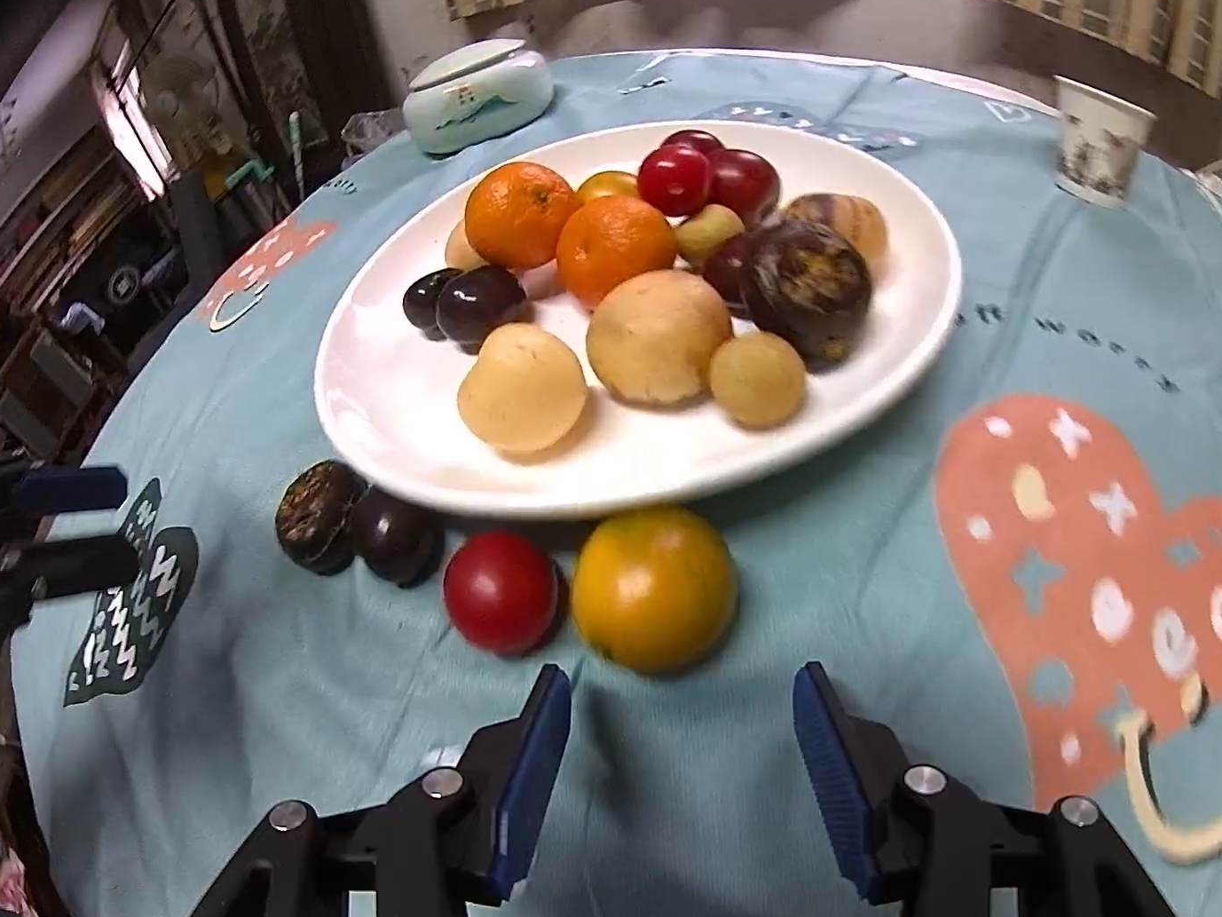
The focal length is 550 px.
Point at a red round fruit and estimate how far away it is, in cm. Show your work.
Position in the image: (501, 581)
Edges: (478, 646), (522, 536)
Span in the image = √((522 − 478)² + (646 − 536)²) = 118 px
True span ≈ 3.0 cm
Distance = focal length × true span / span in the image = 550 × 3.0 / 118 = 14.0 cm
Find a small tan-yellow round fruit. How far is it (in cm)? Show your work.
Position in the image: (758, 374)
Edges: (723, 344), (793, 414)
Span in the image = √((793 − 723)² + (414 − 344)²) = 99 px
True span ≈ 2.8 cm
Distance = focal length × true span / span in the image = 550 × 2.8 / 99 = 15.6 cm
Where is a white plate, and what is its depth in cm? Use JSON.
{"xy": [382, 385], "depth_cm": 18.7}
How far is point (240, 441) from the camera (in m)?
0.206
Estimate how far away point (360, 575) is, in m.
0.160
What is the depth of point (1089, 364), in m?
0.164
